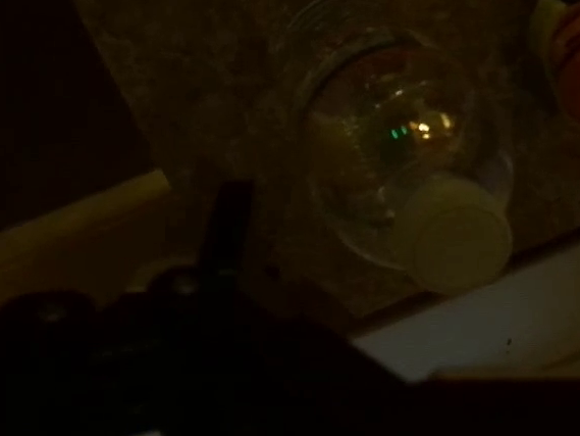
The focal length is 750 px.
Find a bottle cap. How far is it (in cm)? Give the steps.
Position in the image: (450, 233)
Endpoints: (411, 195), (494, 278)
Apparent span = sqrt((494 - 411)^2 + (278 - 195)^2) = 117 px
Actual span: about 2.8 cm
Depth = focal length * actual span / apparent span = 750 * 2.8 / 117 = 17.9 cm
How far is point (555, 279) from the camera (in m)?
0.476
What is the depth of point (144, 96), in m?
0.350
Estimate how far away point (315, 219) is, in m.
0.388
